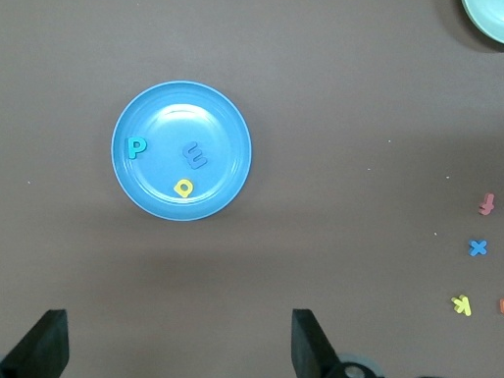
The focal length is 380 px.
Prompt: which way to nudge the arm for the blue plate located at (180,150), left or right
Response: That's left.

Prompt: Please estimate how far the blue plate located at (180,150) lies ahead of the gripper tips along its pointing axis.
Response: I'd say 15.6 in.

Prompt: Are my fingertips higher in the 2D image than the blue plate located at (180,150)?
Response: No.

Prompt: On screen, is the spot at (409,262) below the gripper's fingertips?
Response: No.

